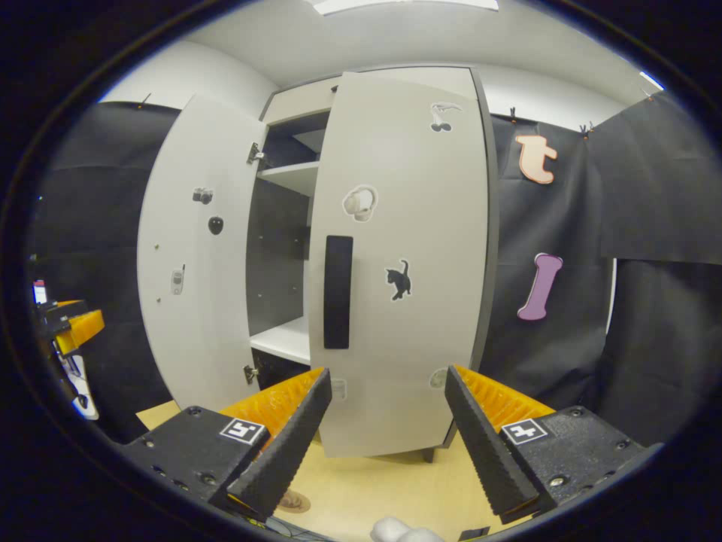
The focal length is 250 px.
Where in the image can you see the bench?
(369, 489)

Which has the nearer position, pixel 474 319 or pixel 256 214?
pixel 474 319

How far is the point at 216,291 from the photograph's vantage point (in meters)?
0.418

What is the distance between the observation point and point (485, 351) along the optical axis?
78.8 cm

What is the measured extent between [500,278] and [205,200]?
91.3cm

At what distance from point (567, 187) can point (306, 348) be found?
111.2cm

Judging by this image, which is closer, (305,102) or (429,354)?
(429,354)

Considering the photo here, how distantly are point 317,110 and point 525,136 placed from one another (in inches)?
34.54

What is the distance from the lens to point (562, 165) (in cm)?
63.3

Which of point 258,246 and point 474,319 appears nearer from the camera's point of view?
point 474,319

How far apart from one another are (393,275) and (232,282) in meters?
0.348

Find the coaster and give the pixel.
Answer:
(294, 500)

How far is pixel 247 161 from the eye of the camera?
438 millimetres

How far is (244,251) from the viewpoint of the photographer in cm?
48.7

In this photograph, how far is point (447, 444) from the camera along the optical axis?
35.5cm

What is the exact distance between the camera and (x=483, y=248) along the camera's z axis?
0.317 m

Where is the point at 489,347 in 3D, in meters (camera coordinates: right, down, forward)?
(0.484, 0.332, 0.784)

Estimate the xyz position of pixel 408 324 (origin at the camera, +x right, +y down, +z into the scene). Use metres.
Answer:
(0.066, 0.084, 0.324)

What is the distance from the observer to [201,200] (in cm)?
35.1
